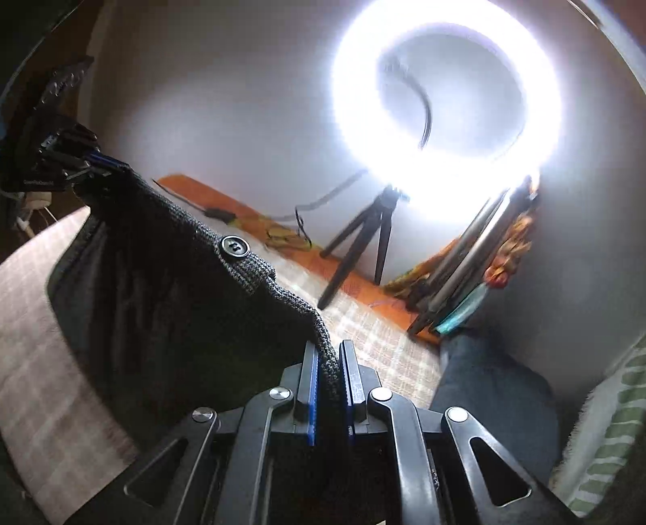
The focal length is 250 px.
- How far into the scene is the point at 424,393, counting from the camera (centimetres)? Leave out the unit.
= 31.7
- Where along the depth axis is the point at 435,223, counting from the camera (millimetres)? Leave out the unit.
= 362
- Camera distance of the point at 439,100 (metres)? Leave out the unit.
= 0.209
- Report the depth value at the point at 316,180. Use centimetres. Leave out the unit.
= 39.9
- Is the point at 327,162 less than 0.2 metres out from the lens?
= No.
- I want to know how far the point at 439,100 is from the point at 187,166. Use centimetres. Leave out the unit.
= 58.0
